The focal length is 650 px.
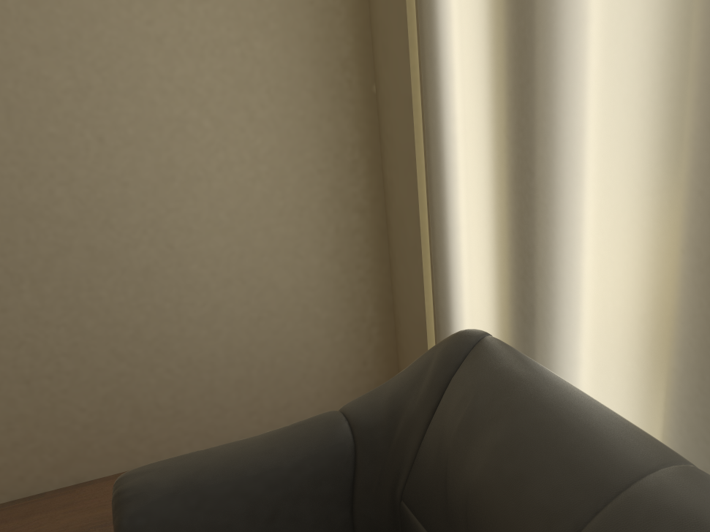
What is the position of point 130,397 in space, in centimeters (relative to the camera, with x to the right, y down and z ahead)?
(-85, 50, 246)

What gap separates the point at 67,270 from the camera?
88.5 inches

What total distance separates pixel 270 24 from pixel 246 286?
95 centimetres

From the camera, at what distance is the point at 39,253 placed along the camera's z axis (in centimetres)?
220

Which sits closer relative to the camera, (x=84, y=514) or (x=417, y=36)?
(x=417, y=36)

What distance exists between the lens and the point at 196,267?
7.82 ft

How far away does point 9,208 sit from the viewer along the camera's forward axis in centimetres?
213

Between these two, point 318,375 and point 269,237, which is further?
point 318,375

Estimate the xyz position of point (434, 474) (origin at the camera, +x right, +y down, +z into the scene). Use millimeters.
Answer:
(152, 399, 1245)

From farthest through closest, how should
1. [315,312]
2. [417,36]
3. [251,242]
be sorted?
[315,312] > [251,242] > [417,36]

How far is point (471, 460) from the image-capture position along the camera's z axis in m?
1.13

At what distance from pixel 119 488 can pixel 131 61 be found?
1373 millimetres

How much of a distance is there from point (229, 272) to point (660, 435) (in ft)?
5.33

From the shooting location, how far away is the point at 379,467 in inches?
57.2

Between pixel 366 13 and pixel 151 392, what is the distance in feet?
5.30

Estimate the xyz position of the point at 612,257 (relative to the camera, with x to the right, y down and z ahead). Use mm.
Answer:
(495, -16, 1251)

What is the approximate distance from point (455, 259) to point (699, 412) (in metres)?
0.93

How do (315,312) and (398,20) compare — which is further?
(315,312)

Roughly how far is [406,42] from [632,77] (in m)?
1.06

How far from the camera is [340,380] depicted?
271 centimetres

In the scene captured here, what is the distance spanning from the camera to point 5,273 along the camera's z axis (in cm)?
219

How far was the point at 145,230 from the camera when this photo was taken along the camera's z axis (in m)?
2.29

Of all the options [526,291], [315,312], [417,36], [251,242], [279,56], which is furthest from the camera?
[315,312]
